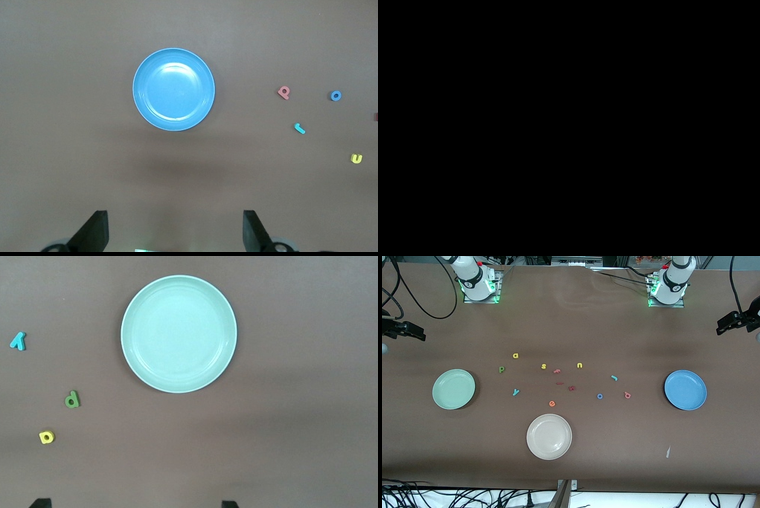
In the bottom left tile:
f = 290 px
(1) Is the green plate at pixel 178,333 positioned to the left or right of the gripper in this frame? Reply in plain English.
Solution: The green plate at pixel 178,333 lies to the gripper's right.
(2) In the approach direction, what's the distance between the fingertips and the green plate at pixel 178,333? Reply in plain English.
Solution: In the pointing direction, the distance still to close between the jaws and the green plate at pixel 178,333 is 367 millimeters.
